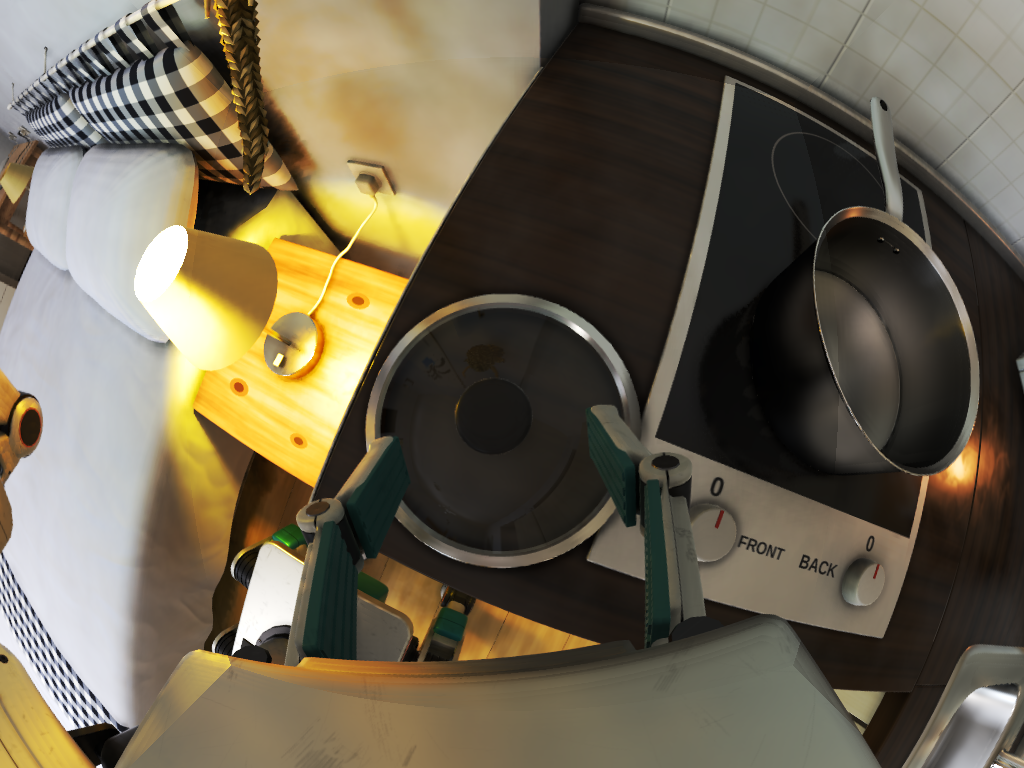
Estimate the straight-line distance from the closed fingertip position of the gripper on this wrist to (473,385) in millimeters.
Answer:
60

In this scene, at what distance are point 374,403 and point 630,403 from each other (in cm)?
16.6

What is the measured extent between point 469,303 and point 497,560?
0.17m

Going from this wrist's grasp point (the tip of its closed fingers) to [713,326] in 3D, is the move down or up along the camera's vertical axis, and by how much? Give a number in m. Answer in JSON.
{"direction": "up", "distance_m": 0.074}

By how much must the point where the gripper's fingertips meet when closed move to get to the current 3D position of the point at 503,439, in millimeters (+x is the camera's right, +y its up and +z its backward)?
(3, 4, -41)

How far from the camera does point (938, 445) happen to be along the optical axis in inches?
6.86

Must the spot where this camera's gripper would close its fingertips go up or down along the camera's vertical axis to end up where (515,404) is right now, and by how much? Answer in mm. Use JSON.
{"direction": "up", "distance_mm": 22}

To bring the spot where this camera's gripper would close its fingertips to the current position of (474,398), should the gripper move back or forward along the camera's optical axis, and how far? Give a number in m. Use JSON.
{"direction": "forward", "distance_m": 0.046}

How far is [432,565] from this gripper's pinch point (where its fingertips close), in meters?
0.13

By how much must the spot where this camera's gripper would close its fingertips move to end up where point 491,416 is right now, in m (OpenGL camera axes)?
(-0.003, 0.016, -0.044)

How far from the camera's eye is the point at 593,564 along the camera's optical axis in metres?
0.25

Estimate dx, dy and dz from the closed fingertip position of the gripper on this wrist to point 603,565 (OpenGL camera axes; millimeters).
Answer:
(65, -83, -74)

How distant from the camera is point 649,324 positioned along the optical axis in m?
0.28

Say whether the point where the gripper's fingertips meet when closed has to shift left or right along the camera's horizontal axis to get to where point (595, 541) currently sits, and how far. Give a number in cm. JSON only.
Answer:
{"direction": "right", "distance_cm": 6.0}

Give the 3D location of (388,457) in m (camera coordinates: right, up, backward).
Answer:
(-0.051, -0.030, -0.165)

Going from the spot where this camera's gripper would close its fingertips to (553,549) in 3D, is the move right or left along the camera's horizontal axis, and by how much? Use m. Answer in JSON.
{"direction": "right", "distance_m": 0.033}

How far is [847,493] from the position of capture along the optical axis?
23.8 centimetres

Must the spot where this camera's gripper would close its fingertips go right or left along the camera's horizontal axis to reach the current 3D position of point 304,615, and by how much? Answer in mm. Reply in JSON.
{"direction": "left", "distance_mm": 40}

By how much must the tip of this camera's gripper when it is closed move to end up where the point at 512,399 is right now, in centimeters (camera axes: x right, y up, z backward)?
(0.8, 2.5, -4.5)
